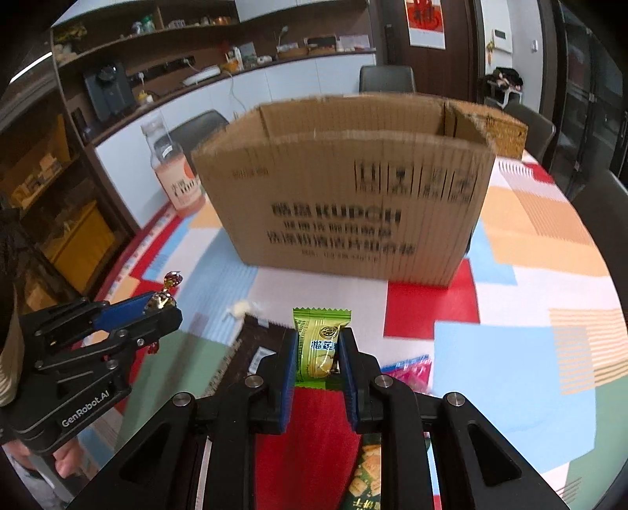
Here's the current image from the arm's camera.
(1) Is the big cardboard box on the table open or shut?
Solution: Open at the top
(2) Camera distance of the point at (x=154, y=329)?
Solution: 0.117 metres
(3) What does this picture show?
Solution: It shows a gripper holding a green snack packet over a colourful table with a large cardboard box on it.
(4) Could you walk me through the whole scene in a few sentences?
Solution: A black gripper holds a small green packet above a table with a colourful patchwork-patterned covering, where other snack packets lie nearby. A big cardboard box stands behind them, with a bottle to its left and another gripper reaching in from the left. Dark chairs, a curved white counter and wooden shelves fill the background.
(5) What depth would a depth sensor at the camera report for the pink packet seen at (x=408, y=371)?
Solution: 0.176 metres
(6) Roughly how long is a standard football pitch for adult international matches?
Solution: It is about 100 to 110 metres long.
